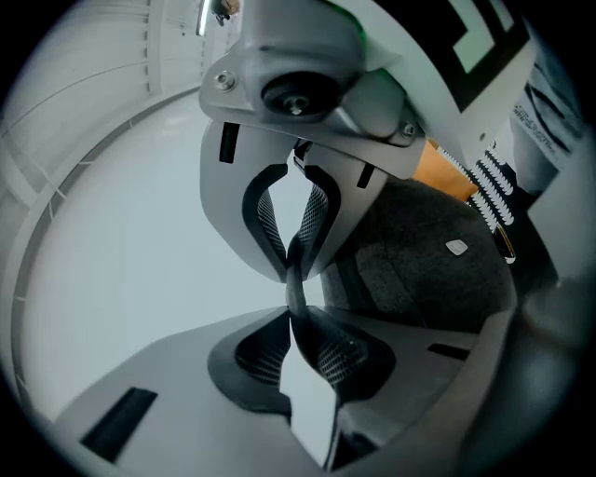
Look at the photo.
<question>How far off is the surface at 217,158 from whoever took this picture (millimetres)? Answer in a sentence.</question>
<answer>The surface at 217,158 lies at roughly 65 mm from the camera.</answer>
<question>Depth check: which is nearer the camera, the surface at 191,313 or the surface at 352,143? Answer in a sentence.</question>
<answer>Measured from the camera, the closer of the surface at 191,313 and the surface at 352,143 is the surface at 352,143.</answer>
<question>Report the depth value at the surface at 191,182. Report lengths in millimetres. Answer in a sentence.</question>
<answer>The estimated depth of the surface at 191,182 from the camera is 510 mm.</answer>
<question>Please tell me the depth of the surface at 189,224 as seen from the camera. Report lengths in millimetres. Answer in a sentence.</question>
<answer>In camera coordinates, the surface at 189,224 has a depth of 419 mm.</answer>
<question>Checking: how far is the surface at 200,279 from the surface at 191,182 (millimetres)? Reply in plain English.</question>
<answer>Straight-line distance, the surface at 200,279 to the surface at 191,182: 445 mm.</answer>
<question>Please compute the straight-line distance between the surface at 184,273 and the surface at 191,313. Report lengths in millimetres. Answer in a sentence.</question>
<answer>distance from the surface at 184,273 to the surface at 191,313 is roughly 118 mm</answer>
<question>What's the camera depth reading for the surface at 200,279 (millimetres)? Tell me briefly.</question>
<answer>The surface at 200,279 sits 348 mm from the camera.</answer>
<question>At what distance from the camera does the surface at 184,273 appear (millimetres)? Answer in a sentence.</question>
<answer>From where the picture was taken, the surface at 184,273 is about 341 mm away.</answer>
